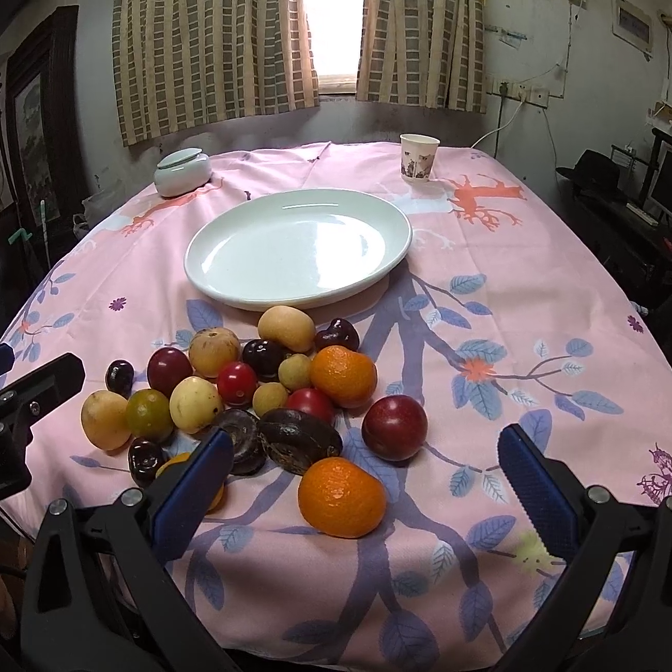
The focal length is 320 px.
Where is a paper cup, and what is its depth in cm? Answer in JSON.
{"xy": [418, 150], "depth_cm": 48.3}
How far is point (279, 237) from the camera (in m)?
0.37
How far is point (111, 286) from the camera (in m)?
0.33
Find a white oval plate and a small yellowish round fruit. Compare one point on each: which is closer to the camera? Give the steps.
White oval plate: at (306, 248), depth ≈ 35.5 cm
Small yellowish round fruit: at (286, 325), depth ≈ 23.1 cm
Compare the depths: 23.1 < 35.5
Closer: small yellowish round fruit
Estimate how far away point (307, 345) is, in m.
0.24
